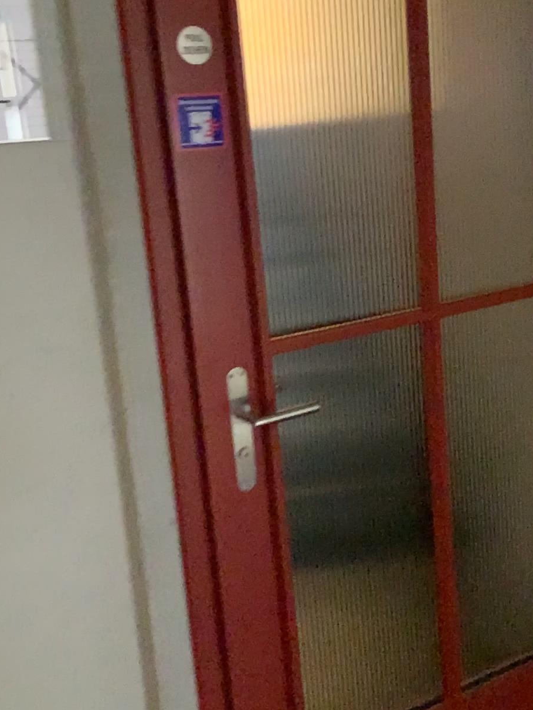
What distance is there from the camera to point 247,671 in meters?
1.78

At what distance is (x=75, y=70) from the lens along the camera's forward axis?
1378mm

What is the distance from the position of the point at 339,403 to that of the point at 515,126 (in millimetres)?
922

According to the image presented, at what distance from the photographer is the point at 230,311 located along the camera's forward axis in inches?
63.9

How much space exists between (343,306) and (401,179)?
27cm

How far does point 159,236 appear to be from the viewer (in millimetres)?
1546

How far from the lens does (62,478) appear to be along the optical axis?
1.48m

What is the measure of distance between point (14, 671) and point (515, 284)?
144cm

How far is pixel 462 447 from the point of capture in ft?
8.33

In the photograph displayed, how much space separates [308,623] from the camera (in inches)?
72.4

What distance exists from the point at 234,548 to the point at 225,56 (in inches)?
34.5

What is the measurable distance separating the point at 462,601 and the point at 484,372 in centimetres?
66

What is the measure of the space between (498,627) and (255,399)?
4.39ft

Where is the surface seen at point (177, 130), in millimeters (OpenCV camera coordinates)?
(-149, -373, 1543)

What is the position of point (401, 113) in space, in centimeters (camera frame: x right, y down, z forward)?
(26, -46, 177)

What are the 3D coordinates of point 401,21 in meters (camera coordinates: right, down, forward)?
(0.25, -0.63, 1.73)

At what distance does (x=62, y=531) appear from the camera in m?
1.49

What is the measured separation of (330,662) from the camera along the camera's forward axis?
1883 millimetres
